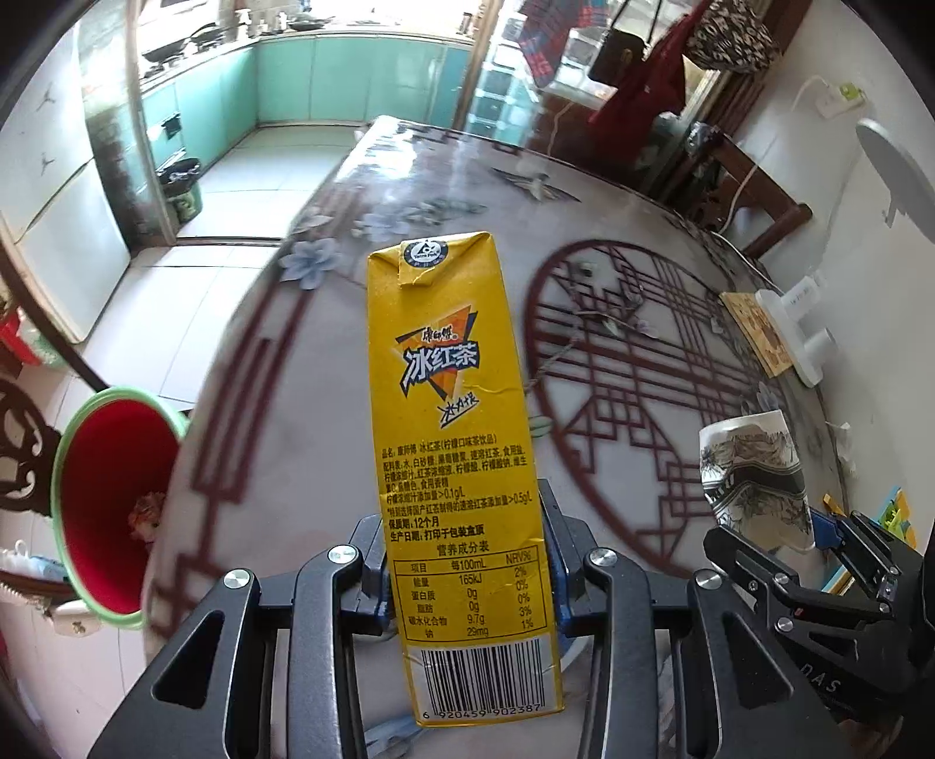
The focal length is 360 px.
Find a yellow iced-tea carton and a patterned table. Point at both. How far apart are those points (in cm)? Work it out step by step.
Yellow iced-tea carton: pixel (456, 443), depth ≈ 7.9 cm
Patterned table: pixel (614, 362), depth ≈ 31.4 cm
Gap across the image ≈ 14.3 cm
Depth gap = 31.4 − 7.9 = 23.5 cm
Distance = √(gap across the image² + depth gap²) = √(14.3² + 23.5²) = 27.5 cm
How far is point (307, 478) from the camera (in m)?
0.21
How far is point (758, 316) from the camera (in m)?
0.46
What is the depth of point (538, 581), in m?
0.07
